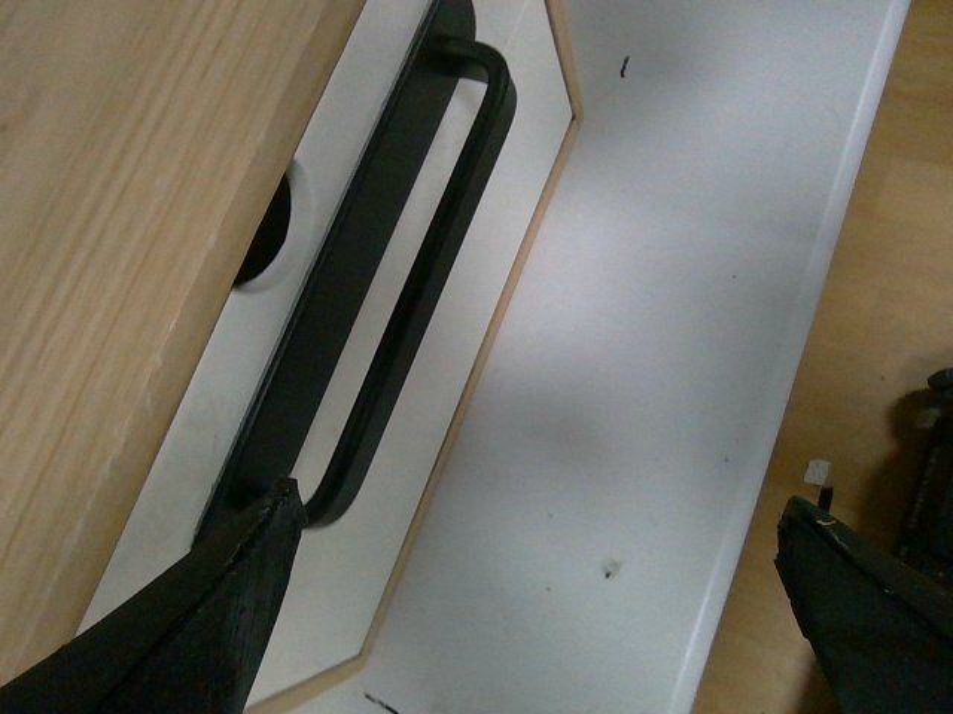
(1) I'm teleoperating. How do I nudge the gripper in its own frame to get to the black bar handle seen at 442,246? No need to be exact.
Solution: Left 19 mm / up 10 mm / forward 98 mm
(2) Does the drawer seen at 195,448 lie left or right of the jaws?
A: left
B: right
Solution: A
(3) how far in front of the tool tip is the drawer seen at 195,448, along the approach
A: 50 mm
B: 385 mm
C: 99 mm
D: 196 mm
Solution: A
